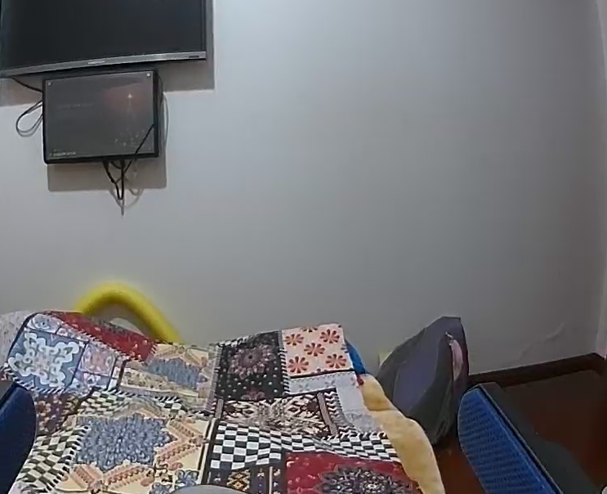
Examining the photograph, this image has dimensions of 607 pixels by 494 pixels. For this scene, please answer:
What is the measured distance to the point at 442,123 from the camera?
5.723 ft

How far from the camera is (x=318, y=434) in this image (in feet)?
2.33

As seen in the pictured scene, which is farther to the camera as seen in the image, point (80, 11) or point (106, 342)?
point (80, 11)

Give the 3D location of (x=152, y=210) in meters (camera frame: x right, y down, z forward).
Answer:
(-0.499, -0.122, 1.621)

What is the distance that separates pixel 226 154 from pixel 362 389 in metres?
0.99

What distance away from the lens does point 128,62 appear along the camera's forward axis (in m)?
1.47

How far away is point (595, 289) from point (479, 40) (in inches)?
46.61

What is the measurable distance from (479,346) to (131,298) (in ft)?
4.41

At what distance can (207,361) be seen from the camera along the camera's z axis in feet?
3.40

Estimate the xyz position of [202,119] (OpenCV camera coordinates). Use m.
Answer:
(-0.328, -0.419, 1.603)

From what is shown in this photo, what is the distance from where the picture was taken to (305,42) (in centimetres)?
161.7

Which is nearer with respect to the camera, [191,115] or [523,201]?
[191,115]

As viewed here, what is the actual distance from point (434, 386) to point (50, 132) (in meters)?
1.49

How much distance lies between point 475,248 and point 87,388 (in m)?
1.49

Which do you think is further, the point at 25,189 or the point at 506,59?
the point at 506,59

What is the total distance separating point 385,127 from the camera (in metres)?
1.71

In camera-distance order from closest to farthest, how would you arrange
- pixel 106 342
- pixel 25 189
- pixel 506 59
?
1. pixel 106 342
2. pixel 25 189
3. pixel 506 59

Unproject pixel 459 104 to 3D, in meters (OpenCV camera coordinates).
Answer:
(0.581, -0.517, 1.745)

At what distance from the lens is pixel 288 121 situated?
5.413 ft

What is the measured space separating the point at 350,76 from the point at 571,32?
3.441ft

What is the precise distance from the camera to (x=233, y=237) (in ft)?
5.51

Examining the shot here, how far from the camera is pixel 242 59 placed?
159.2 cm

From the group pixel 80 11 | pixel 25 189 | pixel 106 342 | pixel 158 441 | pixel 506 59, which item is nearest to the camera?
pixel 158 441
